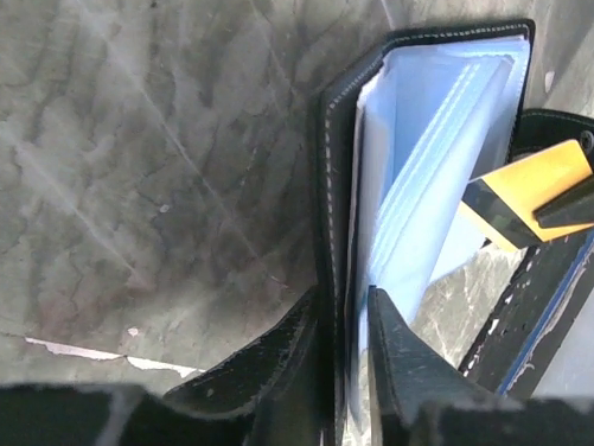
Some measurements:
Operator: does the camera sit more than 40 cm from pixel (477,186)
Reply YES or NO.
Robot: NO.
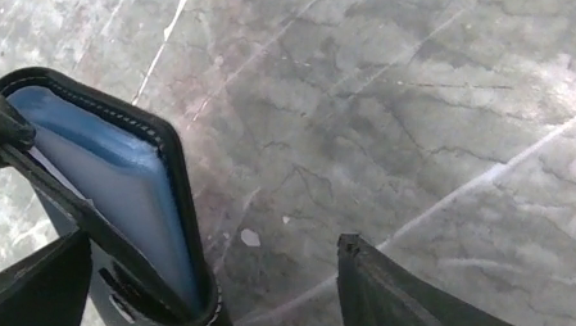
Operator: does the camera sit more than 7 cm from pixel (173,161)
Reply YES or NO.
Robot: YES.
